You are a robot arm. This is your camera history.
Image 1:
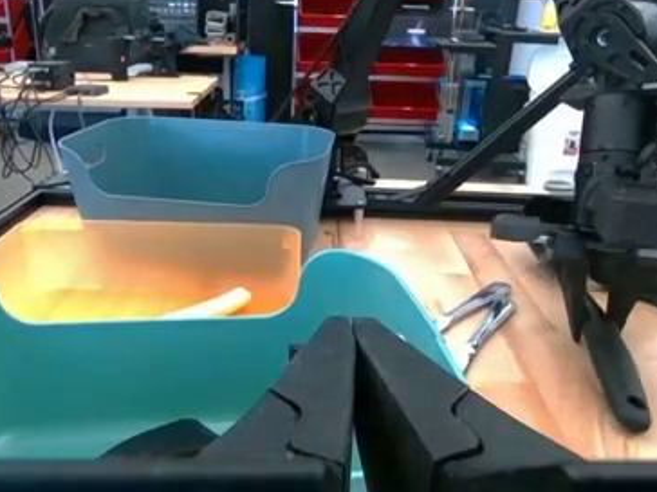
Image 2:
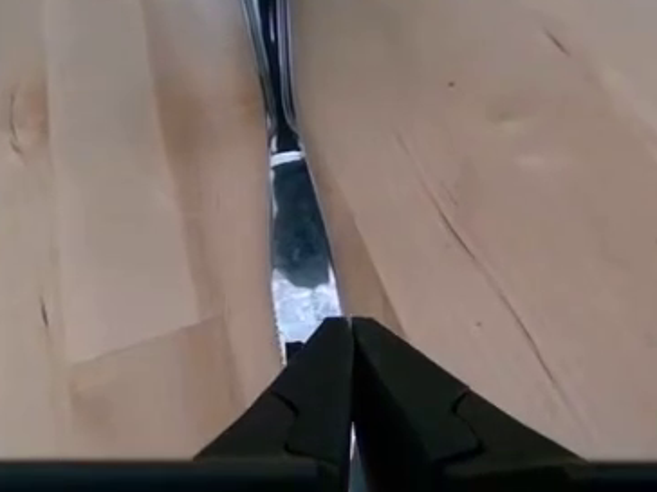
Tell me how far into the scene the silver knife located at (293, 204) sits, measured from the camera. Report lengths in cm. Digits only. 17.5
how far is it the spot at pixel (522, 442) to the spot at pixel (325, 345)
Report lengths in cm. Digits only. 3.6
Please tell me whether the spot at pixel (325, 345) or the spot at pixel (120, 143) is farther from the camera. spot at pixel (120, 143)
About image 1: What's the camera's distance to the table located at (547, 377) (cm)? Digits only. 45.6
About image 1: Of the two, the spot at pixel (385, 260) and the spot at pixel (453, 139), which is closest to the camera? spot at pixel (385, 260)
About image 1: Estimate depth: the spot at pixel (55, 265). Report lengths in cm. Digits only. 53.1
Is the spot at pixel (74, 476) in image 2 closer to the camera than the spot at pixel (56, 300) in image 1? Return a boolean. True
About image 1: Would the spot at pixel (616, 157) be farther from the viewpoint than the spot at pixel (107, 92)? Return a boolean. False
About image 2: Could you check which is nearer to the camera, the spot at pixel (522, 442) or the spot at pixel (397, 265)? spot at pixel (522, 442)
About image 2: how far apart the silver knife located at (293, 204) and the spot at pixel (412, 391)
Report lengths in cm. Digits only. 10.8
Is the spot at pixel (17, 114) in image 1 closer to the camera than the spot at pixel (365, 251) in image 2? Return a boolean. False
